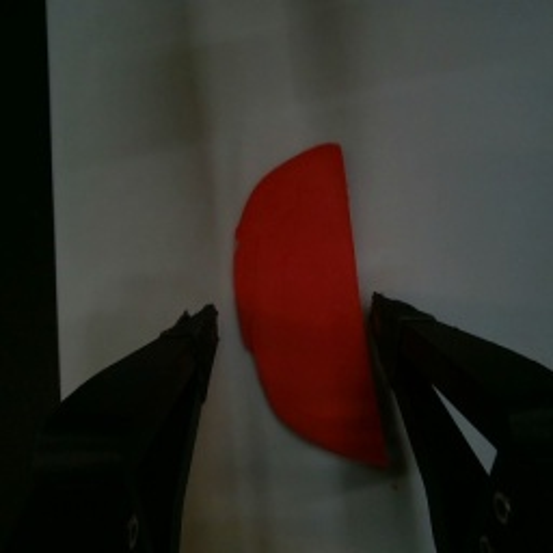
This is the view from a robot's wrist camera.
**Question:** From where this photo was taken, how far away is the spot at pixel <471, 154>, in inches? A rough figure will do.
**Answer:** 6 inches from the camera.

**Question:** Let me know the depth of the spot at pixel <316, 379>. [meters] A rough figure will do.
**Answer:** The depth is 0.15 meters.

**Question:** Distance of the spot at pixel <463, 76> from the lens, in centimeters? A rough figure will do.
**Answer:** The depth is 17 centimeters.

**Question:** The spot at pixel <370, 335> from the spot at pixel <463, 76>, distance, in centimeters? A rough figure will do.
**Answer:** approx 11 centimeters

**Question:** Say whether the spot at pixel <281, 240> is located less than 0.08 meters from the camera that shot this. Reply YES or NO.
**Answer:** NO.

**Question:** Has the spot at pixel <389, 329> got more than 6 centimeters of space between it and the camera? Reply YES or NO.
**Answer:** YES.

